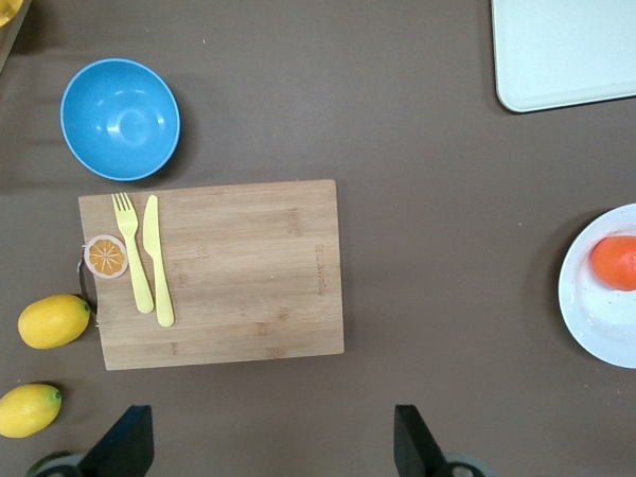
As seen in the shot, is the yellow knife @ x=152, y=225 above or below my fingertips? above
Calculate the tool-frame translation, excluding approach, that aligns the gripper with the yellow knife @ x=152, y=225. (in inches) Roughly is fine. 7 left, 3 up
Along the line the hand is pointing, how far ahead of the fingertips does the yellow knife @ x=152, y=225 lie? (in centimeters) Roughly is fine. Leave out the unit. 37
